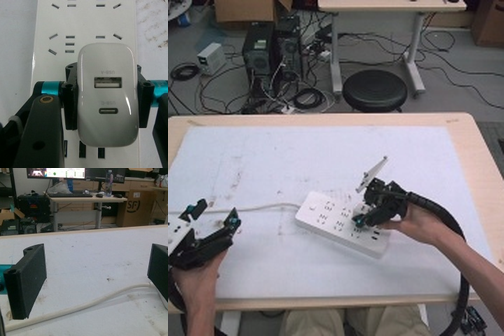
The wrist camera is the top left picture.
> Sanity check: how long is the white USB charger seen at (106, 94) really, in cm? Roughly is fine. Just the number.
6
> I'd like to know the width of the white USB charger seen at (106, 94). (Unit: cm) Roughly is fine. Just the number.
3
> Which is closest to the camera between the power strip seen at (85, 21) and the white USB charger seen at (106, 94)?
white USB charger
